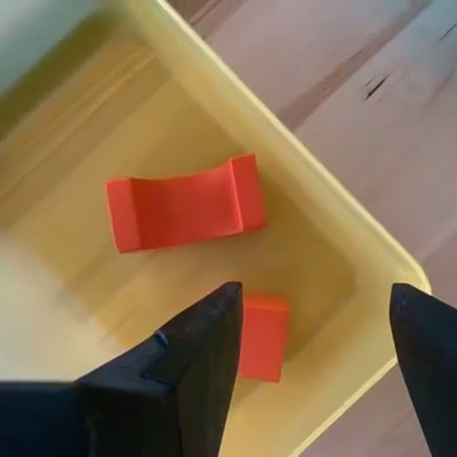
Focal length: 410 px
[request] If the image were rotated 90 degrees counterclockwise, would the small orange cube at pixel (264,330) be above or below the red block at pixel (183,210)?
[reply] above
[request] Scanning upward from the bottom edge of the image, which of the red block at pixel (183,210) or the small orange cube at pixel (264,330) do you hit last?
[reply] the red block
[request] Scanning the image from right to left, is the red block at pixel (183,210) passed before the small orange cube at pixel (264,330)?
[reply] no
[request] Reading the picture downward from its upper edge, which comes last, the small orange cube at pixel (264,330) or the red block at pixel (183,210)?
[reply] the small orange cube
